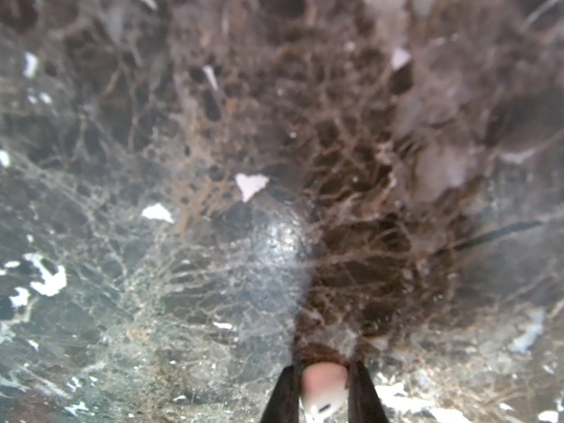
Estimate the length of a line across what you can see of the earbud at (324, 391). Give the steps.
Actual size ≈ 1.8 cm
Opposite edges: (324, 419), (325, 361)
Apparent size = √((325 − 324)² + (419 − 361)²) = 58 px
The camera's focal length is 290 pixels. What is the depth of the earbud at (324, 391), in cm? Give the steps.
Distance = focal length × actual size / apparent size = 290 × 1.8 / 58 = 9.0 cm
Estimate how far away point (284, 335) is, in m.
0.092
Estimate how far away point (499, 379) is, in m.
0.086
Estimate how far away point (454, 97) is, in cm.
5.1
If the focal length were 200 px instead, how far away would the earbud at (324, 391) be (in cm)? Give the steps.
Distance = focal length × actual size / apparent size = 200 × 1.8 / 58 = 6.2 cm
